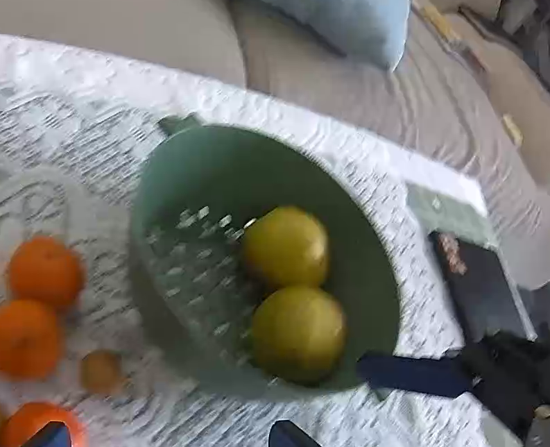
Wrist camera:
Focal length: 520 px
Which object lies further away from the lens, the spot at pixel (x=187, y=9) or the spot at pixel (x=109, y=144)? the spot at pixel (x=187, y=9)
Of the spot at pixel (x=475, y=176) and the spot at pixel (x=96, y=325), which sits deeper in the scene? the spot at pixel (x=475, y=176)
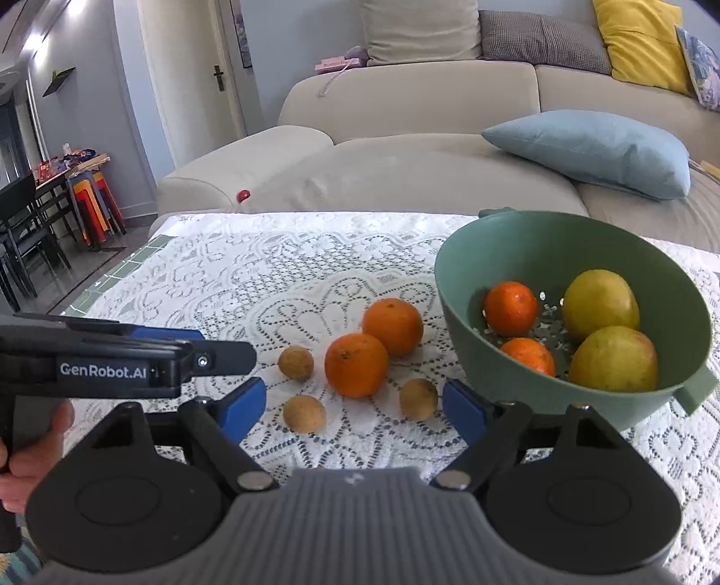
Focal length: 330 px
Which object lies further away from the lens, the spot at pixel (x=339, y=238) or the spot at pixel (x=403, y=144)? the spot at pixel (x=403, y=144)
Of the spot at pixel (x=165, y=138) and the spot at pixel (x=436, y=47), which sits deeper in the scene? the spot at pixel (x=165, y=138)
